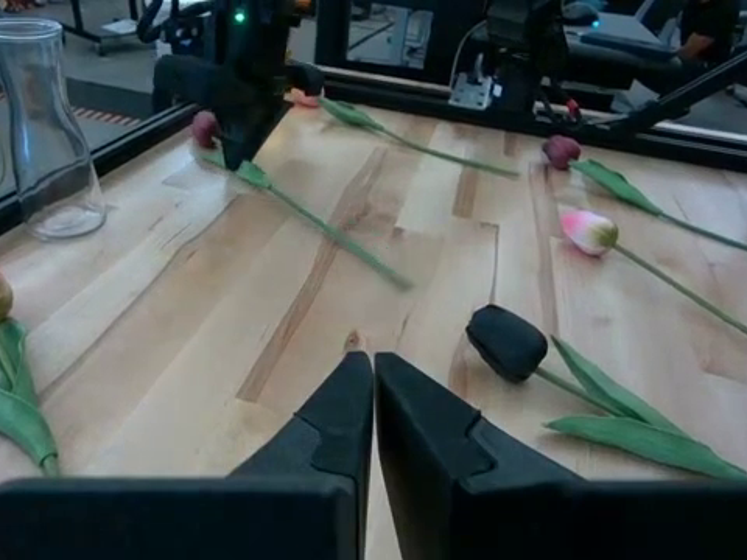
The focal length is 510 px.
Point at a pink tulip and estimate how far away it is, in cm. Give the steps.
Pixel: (589, 227)
Edge pixels: (561, 218), (615, 245)
Size in the image = sqrt((615 - 561)^2 + (245 - 218)^2) = 60 px
Physical size: about 4.8 cm
Depth = focal length * physical size / size in the image = 510 * 4.8 / 60 = 40.8 cm
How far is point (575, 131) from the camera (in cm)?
64.6
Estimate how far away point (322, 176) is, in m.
0.504
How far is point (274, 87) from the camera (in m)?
0.455
